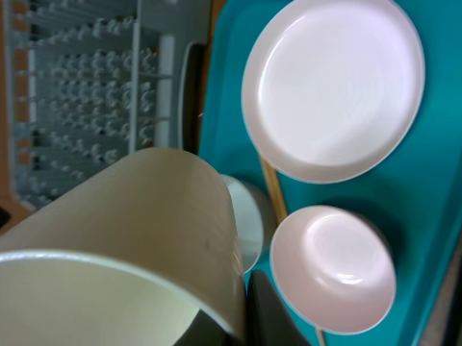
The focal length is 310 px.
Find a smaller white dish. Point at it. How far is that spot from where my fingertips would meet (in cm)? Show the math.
Where the fingertips would meet: pixel (242, 286), depth ≈ 9.5 cm
Smaller white dish: pixel (332, 263), depth ≈ 31.3 cm
Ahead = object depth − fingertip depth = 31.3 − 9.5 = 21.8 cm
Right of the fingertips ≈ 9.0 cm
Down from the fingertips ≈ 5.8 cm
Straight-line distance = √(ahead² + right² + down²) = √(21.8² + 9.0² + 5.8²) = 24.3 cm
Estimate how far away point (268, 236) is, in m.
0.36
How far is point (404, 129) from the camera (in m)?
0.26
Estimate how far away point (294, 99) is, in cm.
33.7
